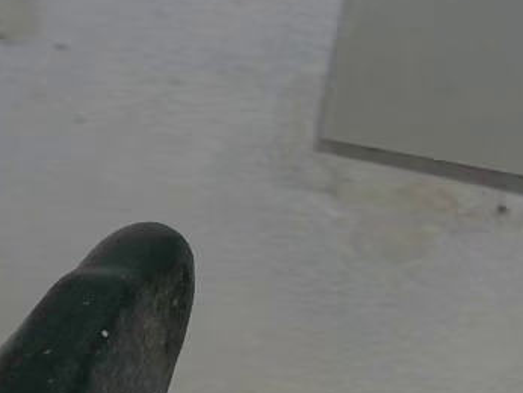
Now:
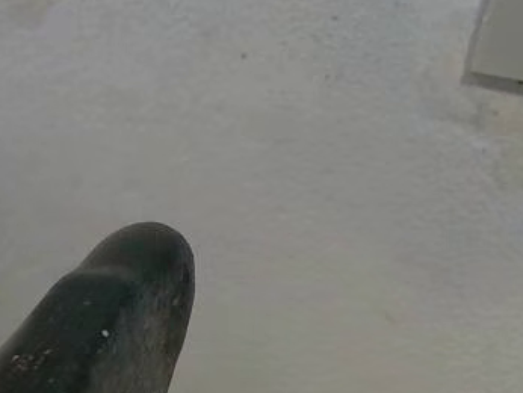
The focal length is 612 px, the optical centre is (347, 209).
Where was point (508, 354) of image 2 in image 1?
out of view
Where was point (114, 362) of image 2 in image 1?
on the gripper
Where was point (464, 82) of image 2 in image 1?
[316, 149]
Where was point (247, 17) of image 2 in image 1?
[81, 79]
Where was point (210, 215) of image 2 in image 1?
hidden
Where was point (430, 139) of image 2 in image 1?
[284, 209]
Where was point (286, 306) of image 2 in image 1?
hidden
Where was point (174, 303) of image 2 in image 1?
on the gripper
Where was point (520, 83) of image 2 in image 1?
[374, 151]
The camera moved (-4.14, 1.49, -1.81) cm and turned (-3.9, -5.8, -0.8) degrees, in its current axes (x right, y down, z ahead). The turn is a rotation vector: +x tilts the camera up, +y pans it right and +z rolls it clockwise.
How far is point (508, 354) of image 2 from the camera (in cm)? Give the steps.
Same point in image 1: out of view, so can't triangulate
Estimated depth ~ 34.7 cm
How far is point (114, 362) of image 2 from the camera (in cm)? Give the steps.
Same point in image 1: it moves with the camera, so can't triangulate
Estimated depth ~ 6.7 cm
